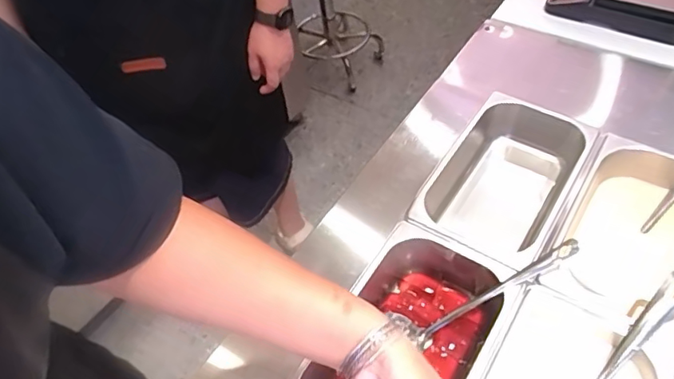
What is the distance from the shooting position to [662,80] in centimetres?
70.4

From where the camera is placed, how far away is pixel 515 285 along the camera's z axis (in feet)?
1.853

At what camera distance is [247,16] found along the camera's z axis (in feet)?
2.953

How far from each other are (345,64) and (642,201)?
1344mm

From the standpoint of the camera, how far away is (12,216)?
0.253 m

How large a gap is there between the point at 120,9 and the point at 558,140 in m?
0.645

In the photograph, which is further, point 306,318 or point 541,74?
point 541,74

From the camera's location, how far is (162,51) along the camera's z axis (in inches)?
33.76

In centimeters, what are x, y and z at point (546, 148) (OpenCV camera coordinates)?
(28.9, -5.7, 72.6)

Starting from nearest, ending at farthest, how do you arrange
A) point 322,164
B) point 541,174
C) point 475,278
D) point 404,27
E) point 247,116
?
point 475,278
point 541,174
point 247,116
point 322,164
point 404,27

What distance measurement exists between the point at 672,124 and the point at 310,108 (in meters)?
1.377

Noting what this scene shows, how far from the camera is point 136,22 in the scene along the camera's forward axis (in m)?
0.816

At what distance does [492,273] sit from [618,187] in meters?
0.225

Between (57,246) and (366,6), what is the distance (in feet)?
6.567

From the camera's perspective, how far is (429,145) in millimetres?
838

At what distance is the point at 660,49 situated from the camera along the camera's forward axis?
2.362ft

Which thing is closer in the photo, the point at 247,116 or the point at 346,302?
the point at 346,302

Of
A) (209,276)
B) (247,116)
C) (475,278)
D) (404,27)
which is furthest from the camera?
(404,27)

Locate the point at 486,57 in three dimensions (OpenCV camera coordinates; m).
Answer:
(0.231, -0.203, 0.819)

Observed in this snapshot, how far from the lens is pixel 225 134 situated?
3.278 ft

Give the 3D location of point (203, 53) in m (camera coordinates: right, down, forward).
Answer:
(-0.215, -0.221, 0.889)

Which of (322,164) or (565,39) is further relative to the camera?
(322,164)

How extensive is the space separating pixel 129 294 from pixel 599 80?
0.656 metres
